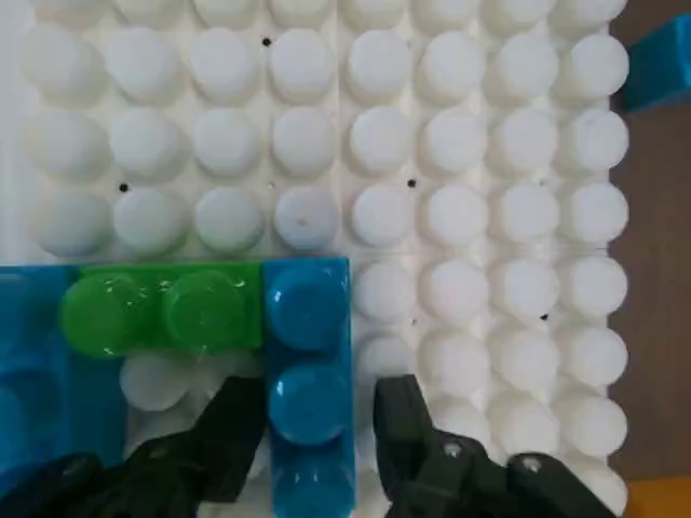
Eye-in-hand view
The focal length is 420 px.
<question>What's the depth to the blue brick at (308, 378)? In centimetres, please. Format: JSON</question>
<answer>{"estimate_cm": 13.2}</answer>
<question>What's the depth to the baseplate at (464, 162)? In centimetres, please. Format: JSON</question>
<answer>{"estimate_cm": 17.5}</answer>
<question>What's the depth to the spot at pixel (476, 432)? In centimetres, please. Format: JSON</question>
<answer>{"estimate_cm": 18.0}</answer>
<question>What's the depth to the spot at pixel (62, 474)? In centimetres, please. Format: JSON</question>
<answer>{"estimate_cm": 8.7}</answer>
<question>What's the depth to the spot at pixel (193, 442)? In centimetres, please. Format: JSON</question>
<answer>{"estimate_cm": 10.5}</answer>
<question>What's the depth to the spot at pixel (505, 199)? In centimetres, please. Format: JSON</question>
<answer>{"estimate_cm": 17.6}</answer>
